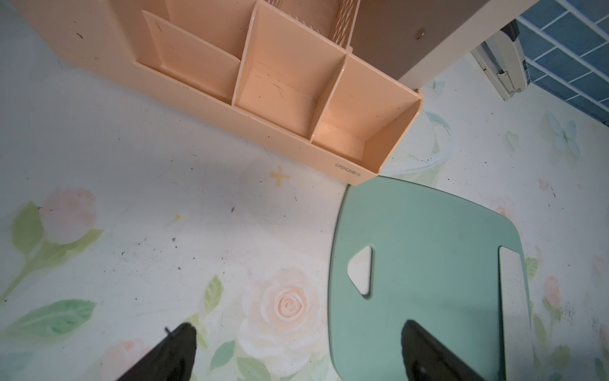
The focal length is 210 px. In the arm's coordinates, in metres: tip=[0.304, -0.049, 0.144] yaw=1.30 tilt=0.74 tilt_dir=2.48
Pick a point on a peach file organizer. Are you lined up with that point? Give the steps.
Peach file organizer: at (254, 65)
Spot straight below the gripper: (256, 277)
Gap right in the image ~ -0.016 m
Gap up in the image ~ 0.198 m
Image right, in the arm's axes = (cos(yaw), sin(yaw)) = (cos(1.30), sin(1.30)) = (0.267, 0.964)
Image up, in the arm's axes = (-sin(yaw), cos(yaw)) = (-0.964, 0.267)
Move = gap right * image right + gap up * image up = -0.016 * (0.267, 0.964) + 0.198 * (-0.964, 0.267) = (-0.195, 0.037) m
Target = tip + move = (0.304, -0.049) + (-0.195, 0.037) = (0.109, -0.012) m
Length of the move = sqrt((-0.195)**2 + 0.037**2) = 0.198 m
Lined up (within 0.02 m)? 0.198 >= 0.02, so no
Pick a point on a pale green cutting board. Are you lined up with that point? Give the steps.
Pale green cutting board: at (434, 237)
Spot straight below the gripper: (256, 277)
Gap right in the image ~ 0.250 m
Gap up in the image ~ 0.041 m
Image right, in the arm's axes = (cos(yaw), sin(yaw)) = (cos(1.30), sin(1.30)) = (0.267, 0.964)
Image up, in the arm's axes = (-sin(yaw), cos(yaw)) = (-0.964, 0.267)
Move = gap right * image right + gap up * image up = 0.250 * (0.267, 0.964) + 0.041 * (-0.964, 0.267) = (0.027, 0.252) m
Target = tip + move = (0.304, -0.049) + (0.027, 0.252) = (0.331, 0.203) m
Length of the move = sqrt(0.027**2 + 0.252**2) = 0.253 m
Lined up (within 0.02 m)? 0.253 >= 0.02, so no
